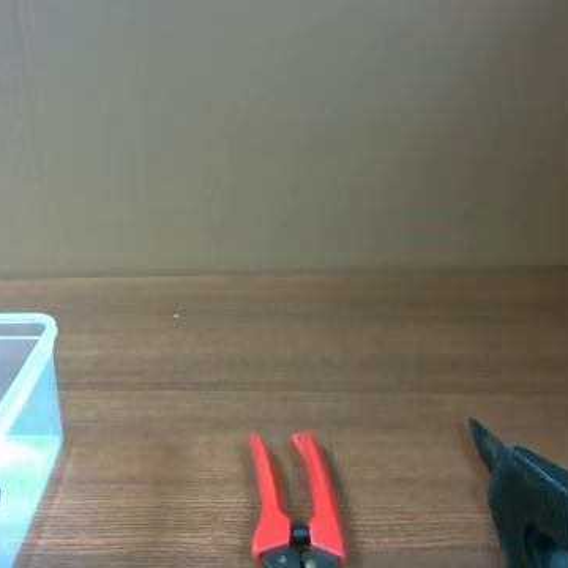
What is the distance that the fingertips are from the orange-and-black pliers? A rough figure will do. About 21 cm
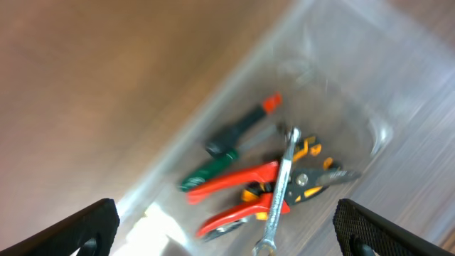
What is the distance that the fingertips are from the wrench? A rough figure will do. About 19 cm
